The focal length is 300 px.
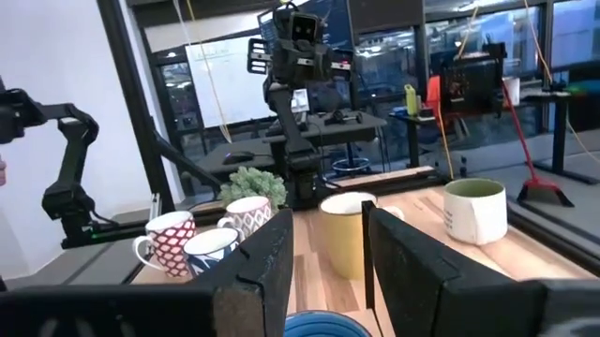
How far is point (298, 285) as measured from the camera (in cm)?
49.1

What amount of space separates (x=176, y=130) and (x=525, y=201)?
3500mm

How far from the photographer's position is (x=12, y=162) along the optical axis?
8.297ft

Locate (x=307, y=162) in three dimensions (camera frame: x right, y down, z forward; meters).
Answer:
(0.005, -0.016, 0.762)

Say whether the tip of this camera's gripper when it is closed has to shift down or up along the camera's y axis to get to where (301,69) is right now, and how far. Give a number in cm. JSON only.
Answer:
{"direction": "up", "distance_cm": 18.0}

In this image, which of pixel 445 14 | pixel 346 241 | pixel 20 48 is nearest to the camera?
pixel 346 241

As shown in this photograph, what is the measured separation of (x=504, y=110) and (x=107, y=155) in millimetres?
3636

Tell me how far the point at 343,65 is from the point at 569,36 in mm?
4571

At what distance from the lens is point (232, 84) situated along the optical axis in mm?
3145

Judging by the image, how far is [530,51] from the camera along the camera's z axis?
11.863 feet

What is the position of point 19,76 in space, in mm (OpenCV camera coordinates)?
(-2380, -768, 2491)

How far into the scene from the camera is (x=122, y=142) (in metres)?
3.101

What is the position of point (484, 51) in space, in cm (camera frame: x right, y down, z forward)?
(129.8, -86.0, 219.3)

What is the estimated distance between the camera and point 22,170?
8.499 feet

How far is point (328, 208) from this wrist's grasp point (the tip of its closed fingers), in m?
0.386

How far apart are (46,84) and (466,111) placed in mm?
3539

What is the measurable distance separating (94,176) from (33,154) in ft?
1.706

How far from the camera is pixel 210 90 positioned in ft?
10.410

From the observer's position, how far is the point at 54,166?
2827mm

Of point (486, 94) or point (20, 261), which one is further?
point (20, 261)

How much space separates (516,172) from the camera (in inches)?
119.18

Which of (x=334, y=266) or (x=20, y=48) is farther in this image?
(x=20, y=48)

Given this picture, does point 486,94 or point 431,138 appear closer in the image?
point 486,94

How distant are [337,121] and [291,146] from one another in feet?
1.648

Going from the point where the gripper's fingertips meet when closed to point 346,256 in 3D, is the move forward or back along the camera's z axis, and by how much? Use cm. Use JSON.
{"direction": "forward", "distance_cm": 36.3}

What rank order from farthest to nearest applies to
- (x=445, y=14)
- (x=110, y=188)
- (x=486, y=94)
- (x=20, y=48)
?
(x=445, y=14)
(x=110, y=188)
(x=20, y=48)
(x=486, y=94)

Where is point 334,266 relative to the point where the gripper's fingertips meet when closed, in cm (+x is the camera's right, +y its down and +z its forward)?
(3.6, 14.4, 39.5)
